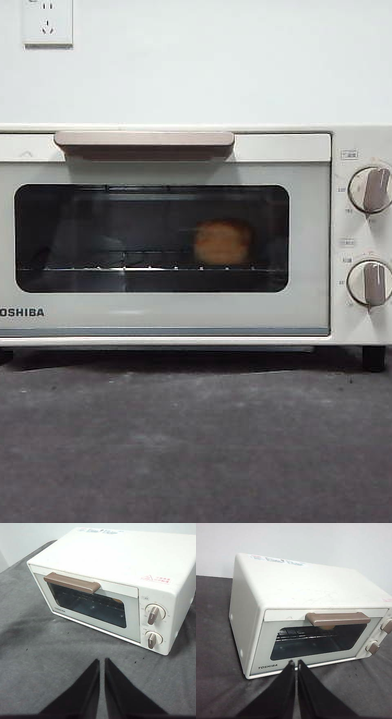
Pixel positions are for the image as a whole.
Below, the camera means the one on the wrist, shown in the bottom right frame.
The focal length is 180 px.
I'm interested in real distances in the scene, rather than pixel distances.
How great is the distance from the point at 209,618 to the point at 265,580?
0.260m

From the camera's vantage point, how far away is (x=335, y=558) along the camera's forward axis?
0.832m

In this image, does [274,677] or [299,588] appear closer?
[299,588]

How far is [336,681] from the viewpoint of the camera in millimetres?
460

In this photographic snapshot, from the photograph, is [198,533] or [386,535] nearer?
[198,533]

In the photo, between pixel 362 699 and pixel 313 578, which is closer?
pixel 313 578

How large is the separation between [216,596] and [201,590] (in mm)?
56

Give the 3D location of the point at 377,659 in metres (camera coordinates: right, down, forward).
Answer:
(0.263, 0.121, 0.583)

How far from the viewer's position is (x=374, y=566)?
0.963m

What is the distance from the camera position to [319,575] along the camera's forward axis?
1.438ft

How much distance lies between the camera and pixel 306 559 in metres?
0.779

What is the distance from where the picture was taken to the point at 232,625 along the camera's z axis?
0.455m

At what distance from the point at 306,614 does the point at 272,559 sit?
18.8 cm

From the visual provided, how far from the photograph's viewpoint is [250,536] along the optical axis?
640mm

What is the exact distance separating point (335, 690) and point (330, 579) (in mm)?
262

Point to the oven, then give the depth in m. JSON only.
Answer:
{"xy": [314, 605], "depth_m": 0.315}

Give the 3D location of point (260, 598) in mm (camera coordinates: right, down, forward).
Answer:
(-52, -35, 287)

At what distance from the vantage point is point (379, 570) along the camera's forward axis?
1000mm
